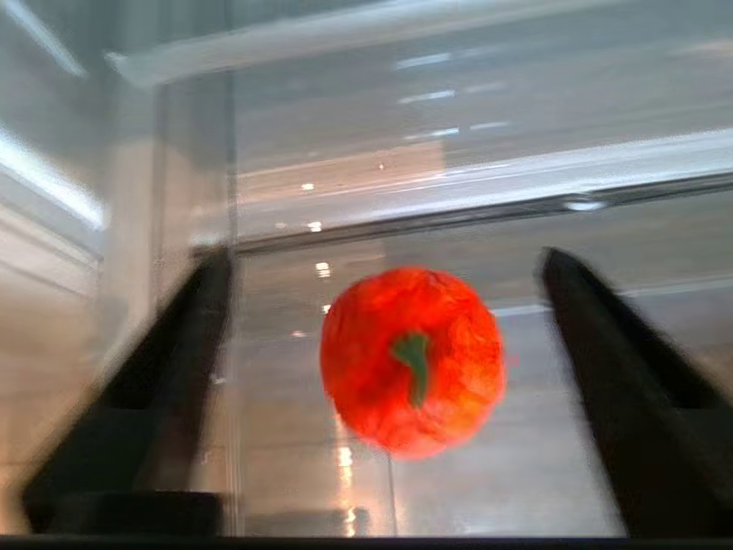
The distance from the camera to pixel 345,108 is 0.291 m.
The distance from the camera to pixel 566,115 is 0.289 m.
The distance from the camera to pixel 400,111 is 0.291 m.
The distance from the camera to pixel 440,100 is 0.291 m.
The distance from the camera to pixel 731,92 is 0.286 m.
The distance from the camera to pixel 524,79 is 0.289 m.
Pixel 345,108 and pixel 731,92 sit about 0.221 m from each other.
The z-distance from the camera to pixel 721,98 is 0.286 m.
